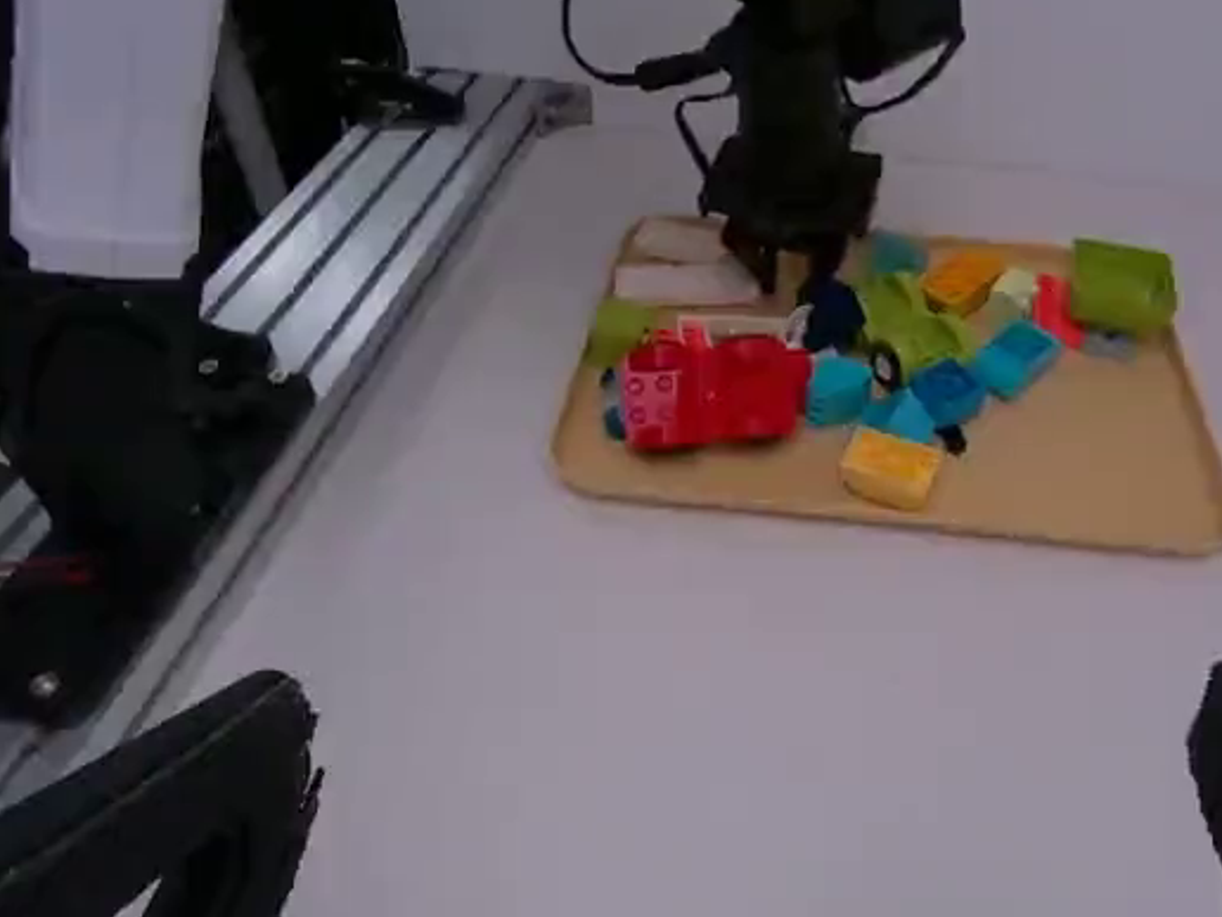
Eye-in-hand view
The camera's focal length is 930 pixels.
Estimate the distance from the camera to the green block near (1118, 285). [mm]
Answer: 595 millimeters
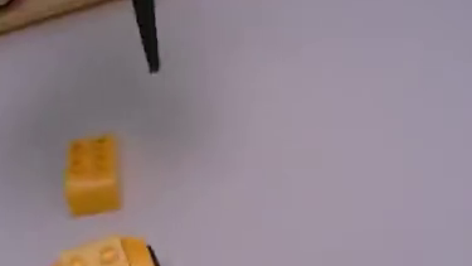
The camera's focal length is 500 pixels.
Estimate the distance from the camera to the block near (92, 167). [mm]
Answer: 309 millimeters
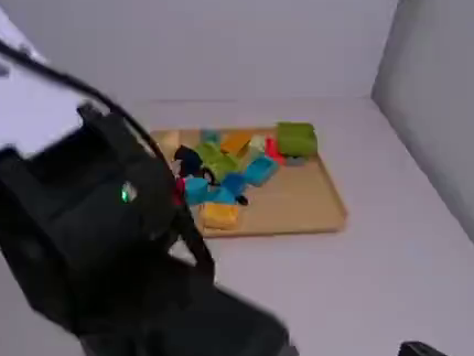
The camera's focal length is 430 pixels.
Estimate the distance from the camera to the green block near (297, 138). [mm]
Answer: 725 millimeters
